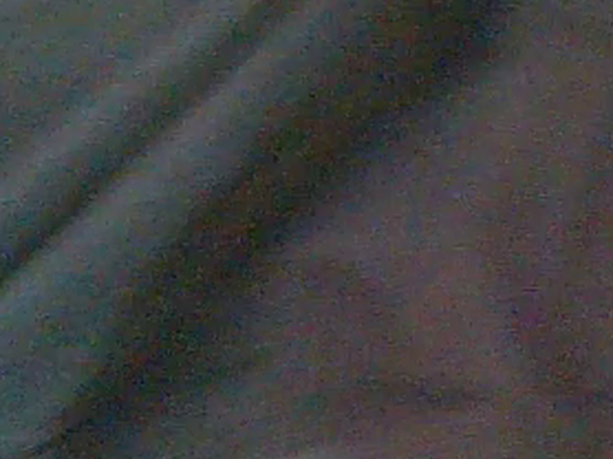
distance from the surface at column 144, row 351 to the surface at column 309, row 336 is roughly 1.3 inches
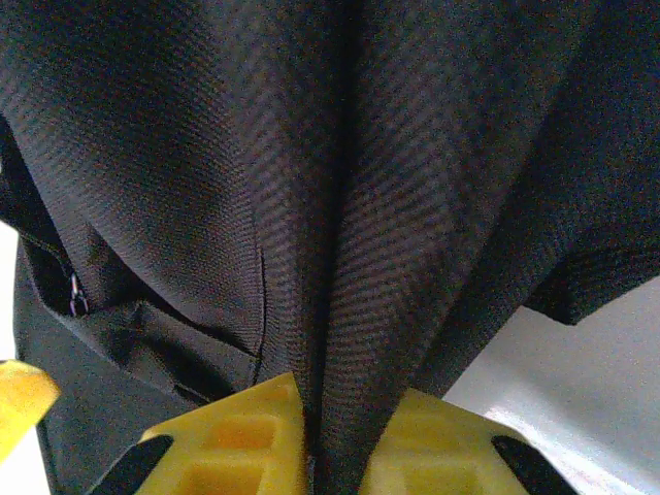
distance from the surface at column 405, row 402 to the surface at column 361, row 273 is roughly 1.2 inches
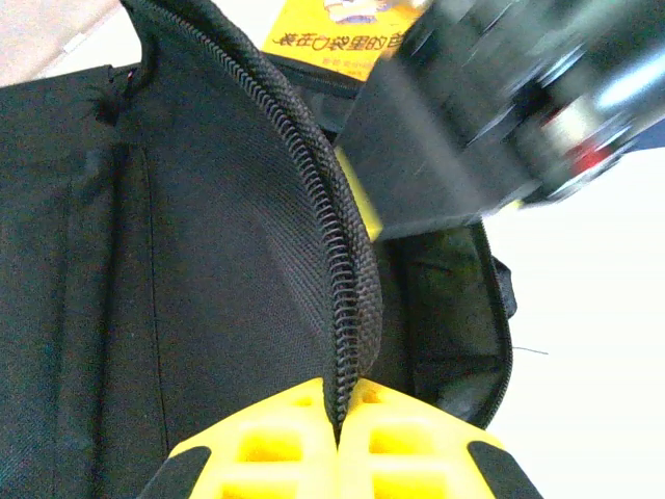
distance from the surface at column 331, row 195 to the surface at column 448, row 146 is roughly 1.7 inches
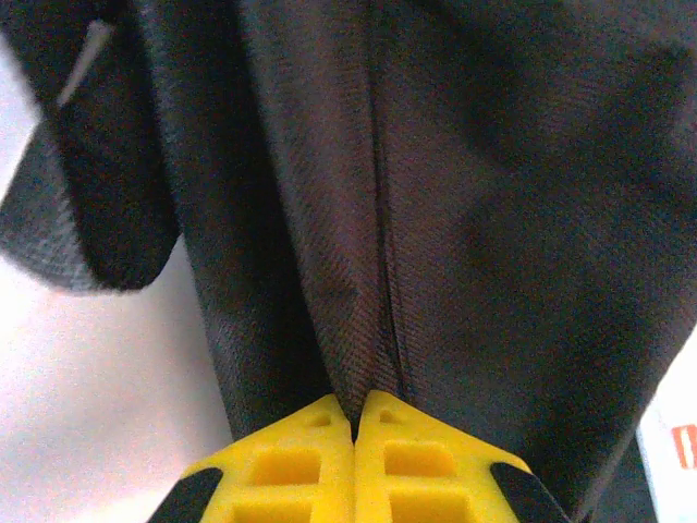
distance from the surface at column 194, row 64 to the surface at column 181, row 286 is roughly 1.9 inches
